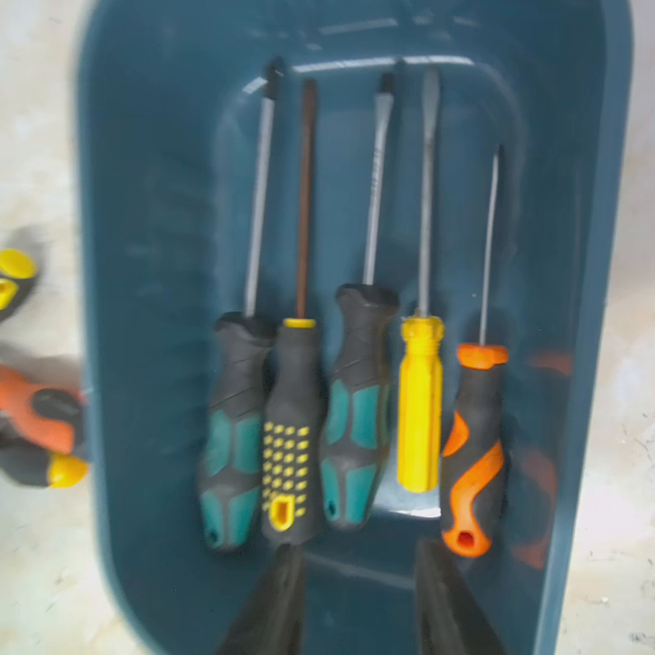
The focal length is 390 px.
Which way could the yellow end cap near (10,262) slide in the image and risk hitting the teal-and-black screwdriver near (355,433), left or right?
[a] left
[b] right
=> b
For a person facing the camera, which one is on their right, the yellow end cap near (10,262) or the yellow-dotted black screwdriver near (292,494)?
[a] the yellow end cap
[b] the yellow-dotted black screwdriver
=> a
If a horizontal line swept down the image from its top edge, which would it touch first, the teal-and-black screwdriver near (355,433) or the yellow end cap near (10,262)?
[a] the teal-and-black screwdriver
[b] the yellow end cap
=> b
